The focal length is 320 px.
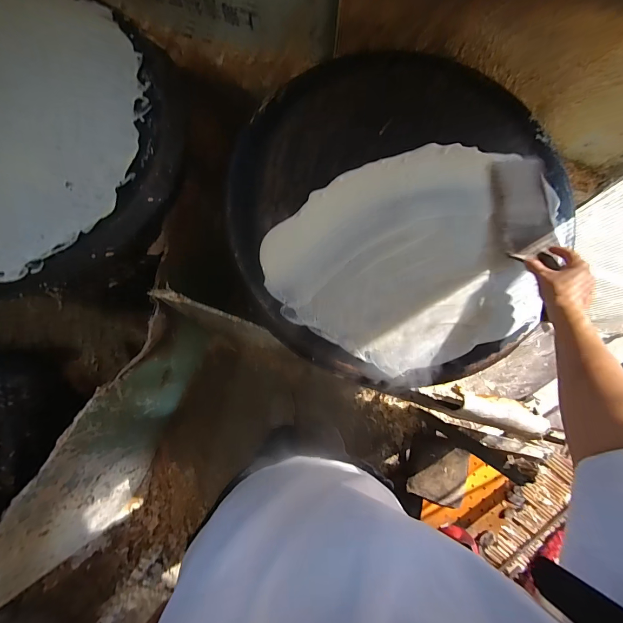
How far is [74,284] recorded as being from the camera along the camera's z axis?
69.0 centimetres

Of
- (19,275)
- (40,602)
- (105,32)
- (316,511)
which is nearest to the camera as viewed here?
(316,511)

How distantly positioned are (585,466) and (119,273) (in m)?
0.808

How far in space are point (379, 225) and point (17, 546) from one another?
929mm

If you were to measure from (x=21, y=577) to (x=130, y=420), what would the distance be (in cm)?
35.7

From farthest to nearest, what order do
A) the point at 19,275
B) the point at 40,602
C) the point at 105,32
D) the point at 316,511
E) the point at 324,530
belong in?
the point at 40,602
the point at 105,32
the point at 19,275
the point at 316,511
the point at 324,530

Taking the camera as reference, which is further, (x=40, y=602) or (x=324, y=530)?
(x=40, y=602)

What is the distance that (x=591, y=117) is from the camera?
74.8cm

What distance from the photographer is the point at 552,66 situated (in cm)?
66.7

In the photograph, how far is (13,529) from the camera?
0.608 meters

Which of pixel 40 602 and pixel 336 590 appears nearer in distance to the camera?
pixel 336 590

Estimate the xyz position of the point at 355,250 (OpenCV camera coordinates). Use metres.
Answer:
(0.077, -0.107, 0.561)

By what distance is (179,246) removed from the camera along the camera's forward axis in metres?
0.759

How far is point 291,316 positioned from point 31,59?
2.117ft

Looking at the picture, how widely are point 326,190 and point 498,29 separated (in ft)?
1.587

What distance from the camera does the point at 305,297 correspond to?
0.548m

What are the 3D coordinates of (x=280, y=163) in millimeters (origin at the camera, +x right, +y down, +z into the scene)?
(-56, -265, 576)

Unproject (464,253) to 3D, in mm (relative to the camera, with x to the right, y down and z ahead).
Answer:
(265, -100, 557)

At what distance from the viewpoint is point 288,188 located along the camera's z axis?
0.570 meters

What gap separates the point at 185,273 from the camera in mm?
784

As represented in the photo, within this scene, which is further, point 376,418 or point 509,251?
point 376,418

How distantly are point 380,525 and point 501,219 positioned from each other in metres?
0.527

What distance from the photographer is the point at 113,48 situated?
1.948ft
